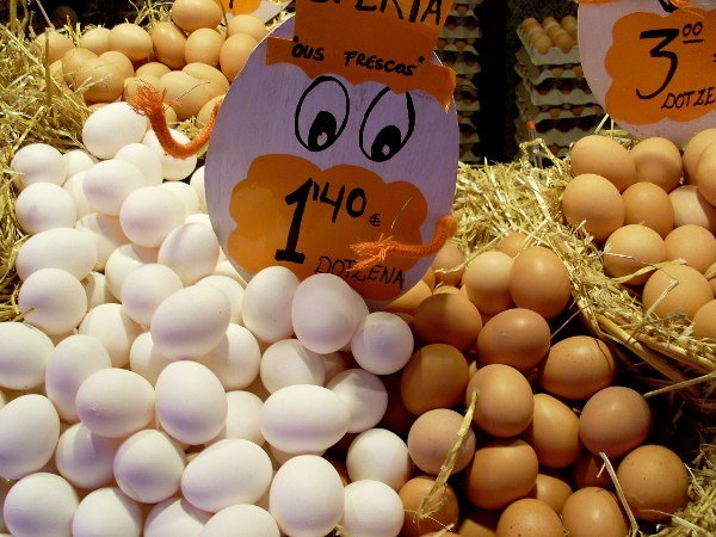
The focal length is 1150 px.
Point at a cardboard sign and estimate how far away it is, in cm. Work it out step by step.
Pixel: (327, 170)
Edge pixels: (213, 141), (451, 203)
Apparent size = sqrt((451 - 213)^2 + (203 - 141)^2) = 246 px
Actual size ≈ 17.6 cm
Depth = focal length * actual size / apparent size = 1150 * 17.6 / 246 = 82.3 cm
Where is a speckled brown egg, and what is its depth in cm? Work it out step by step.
Pixel: (654, 482)
Edge pixels: (639, 448), (668, 517)
Apparent size = sqrt((668 - 639)^2 + (517 - 448)^2) = 75 px
Actual size ≈ 5.1 cm
Depth = focal length * actual size / apparent size = 1150 * 5.1 / 75 = 78.2 cm
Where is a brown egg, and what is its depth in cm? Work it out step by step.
Pixel: (578, 368)
Edge pixels: (539, 380), (613, 357)
Apparent size = sqrt((613 - 539)^2 + (380 - 357)^2) = 77 px
Actual size ≈ 5.5 cm
Depth = focal length * actual size / apparent size = 1150 * 5.5 / 77 = 82.1 cm
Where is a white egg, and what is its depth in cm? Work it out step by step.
Pixel: (227, 475)
Edge pixels: (181, 491), (270, 460)
Apparent size = sqrt((270 - 181)^2 + (491 - 460)^2) = 94 px
Actual size ≈ 6.0 cm
Depth = focal length * actual size / apparent size = 1150 * 6.0 / 94 = 73.4 cm
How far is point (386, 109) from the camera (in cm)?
80.3
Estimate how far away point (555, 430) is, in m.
0.807
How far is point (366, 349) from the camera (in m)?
0.799
